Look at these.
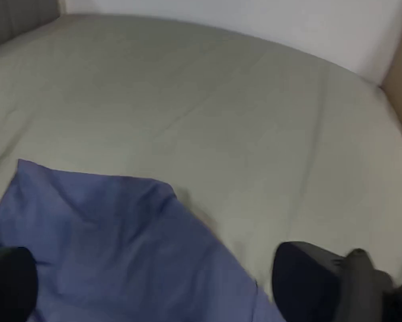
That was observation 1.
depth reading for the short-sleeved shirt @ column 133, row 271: 20 centimeters.
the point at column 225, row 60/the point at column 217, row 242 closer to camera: The point at column 217, row 242.
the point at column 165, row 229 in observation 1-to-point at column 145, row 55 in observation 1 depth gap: 29 centimeters.
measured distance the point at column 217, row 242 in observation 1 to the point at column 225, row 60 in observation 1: 48 centimeters.
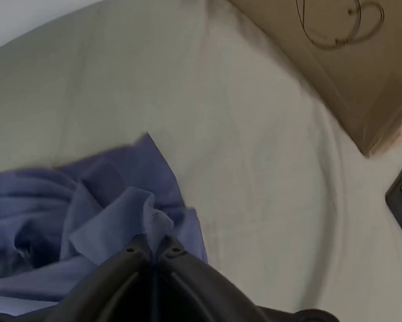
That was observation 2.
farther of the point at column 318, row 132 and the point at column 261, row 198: The point at column 318, row 132.
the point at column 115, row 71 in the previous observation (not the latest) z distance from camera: 45 centimeters.
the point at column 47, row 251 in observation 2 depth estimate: 17 centimeters.
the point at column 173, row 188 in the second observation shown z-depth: 21 centimeters.
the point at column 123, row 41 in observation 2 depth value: 33 centimeters.
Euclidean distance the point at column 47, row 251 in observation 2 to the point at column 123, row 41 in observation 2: 34 centimeters.
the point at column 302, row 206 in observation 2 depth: 21 centimeters.
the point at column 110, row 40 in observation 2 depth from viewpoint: 34 centimeters.
